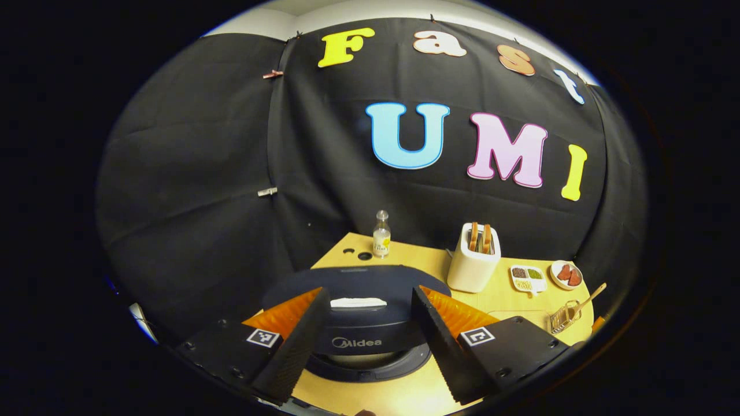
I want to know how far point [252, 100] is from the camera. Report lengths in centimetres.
Approximately 61.4 cm
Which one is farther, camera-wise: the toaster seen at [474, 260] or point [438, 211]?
Point [438, 211]
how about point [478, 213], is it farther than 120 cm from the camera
No
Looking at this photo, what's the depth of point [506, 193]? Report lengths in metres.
Approximately 0.580 m
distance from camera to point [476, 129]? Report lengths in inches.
Approximately 21.6 in
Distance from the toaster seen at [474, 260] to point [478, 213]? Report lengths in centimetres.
Approximately 29.9 cm
